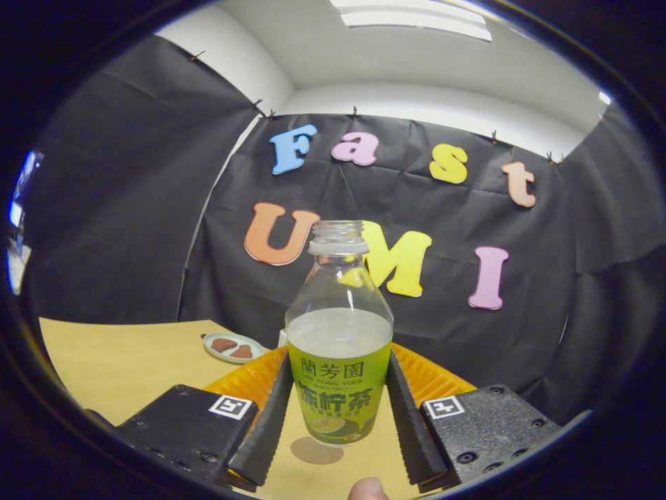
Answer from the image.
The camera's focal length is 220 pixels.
Would you say pixel column 198, row 148 is behind the small dish near column 232, row 346, depth-wise, from the camera's view? Reply YES or NO.
YES
I want to know how far pixel column 330, row 202 is from the camera. Answer in a sentence.
Pixel column 330, row 202 is at a depth of 891 millimetres.
Is pixel column 254, row 353 nearer the camera than the orange ribbed coaster near column 429, row 378, or is it the reverse? Answer in a sentence.
When pixel column 254, row 353 and the orange ribbed coaster near column 429, row 378 are compared by distance to the camera, the closer is the orange ribbed coaster near column 429, row 378.
Is the distance from the camera to pixel column 490, row 339 smaller than the distance from the camera to the uncapped plastic juice bottle near column 339, row 346? Reply YES or NO.
NO
